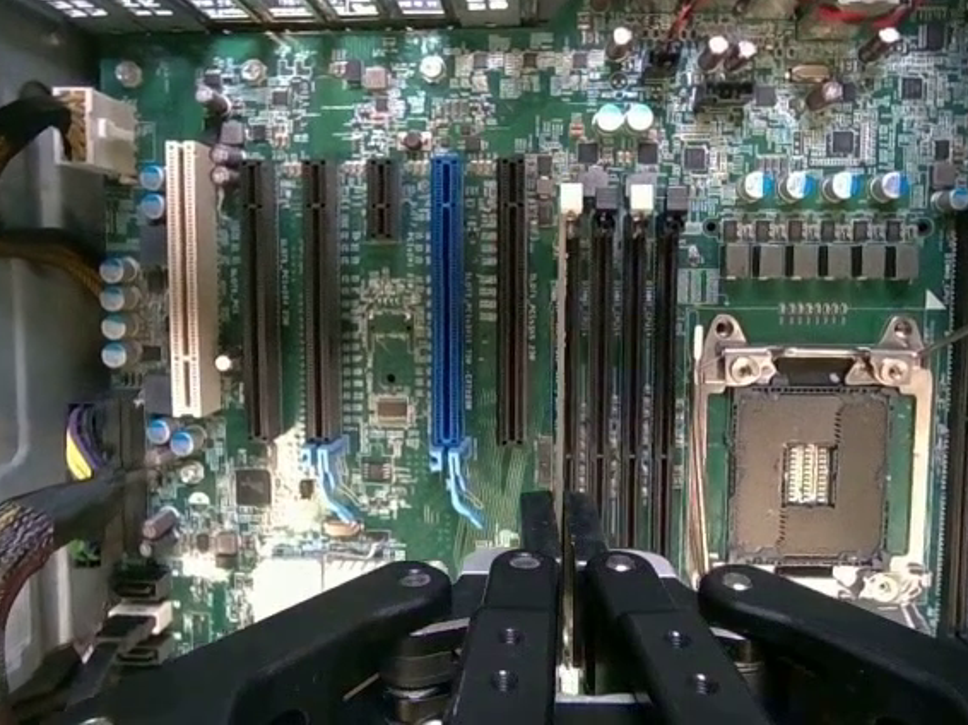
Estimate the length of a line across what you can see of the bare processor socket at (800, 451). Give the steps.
Actual size ≈ 7.6 cm
Edge pixels: (693, 449), (927, 455)
Apparent size = √((927 − 693)² + (455 − 449)²) = 234 px
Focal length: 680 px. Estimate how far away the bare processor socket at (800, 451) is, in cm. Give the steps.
Distance from the camera = focal length × actual size ÷ apparent size = 680 × 7.6 ÷ 234 = 22.1 cm
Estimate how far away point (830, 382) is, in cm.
21.2
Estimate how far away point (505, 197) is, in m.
0.206
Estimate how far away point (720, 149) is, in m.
0.211
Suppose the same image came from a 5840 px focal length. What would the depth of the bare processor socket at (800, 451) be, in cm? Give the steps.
Distance from the camera = focal length × actual size ÷ apparent size = 5840 × 7.6 ÷ 234 = 189.7 cm
